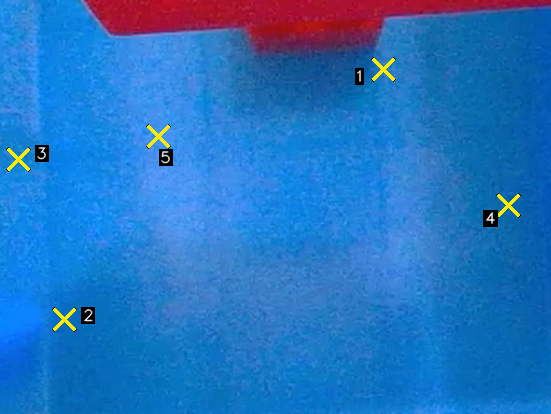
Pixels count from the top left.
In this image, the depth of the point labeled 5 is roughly 0.179 m.
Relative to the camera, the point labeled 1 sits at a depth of 0.176 m.
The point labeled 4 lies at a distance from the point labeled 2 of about 0.113 m.
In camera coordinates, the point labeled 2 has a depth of 0.178 m.
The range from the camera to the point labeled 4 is 0.174 m.
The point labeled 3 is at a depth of 0.174 m.
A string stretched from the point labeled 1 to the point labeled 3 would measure 0.091 m.
